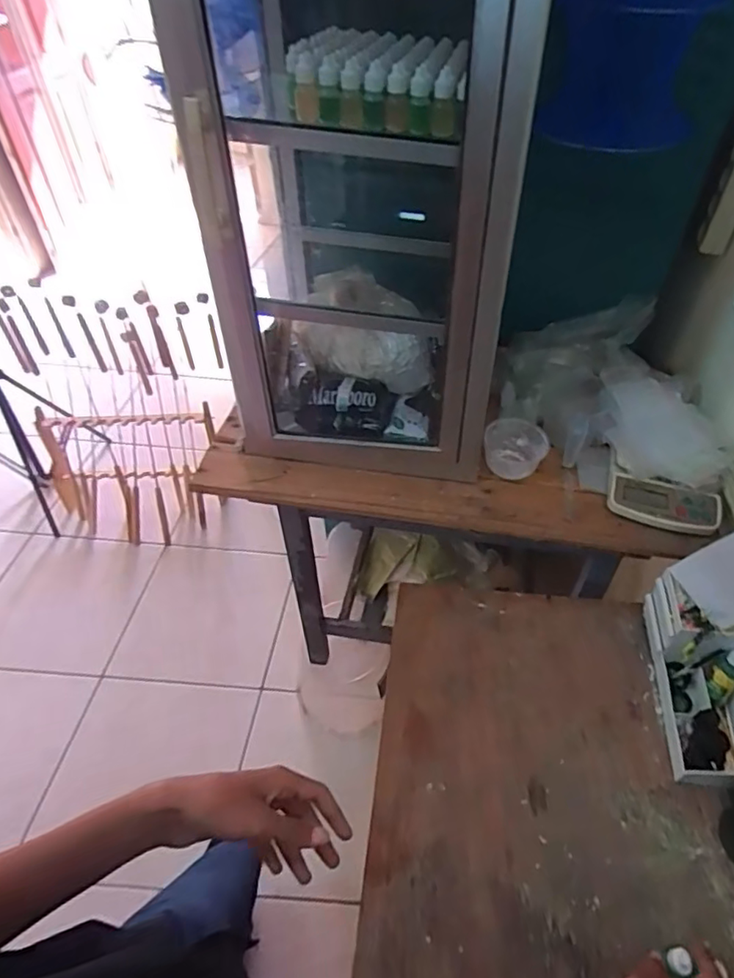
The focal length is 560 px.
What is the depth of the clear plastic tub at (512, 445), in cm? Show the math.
Edges: (483, 449), (549, 449)
True size ≈ 10.3 cm
Apparent size = 549 - 483 = 66 px
Distance from the camera = focal length · true size / apparent size = 560 · 10.3 / 66 = 87.4 cm
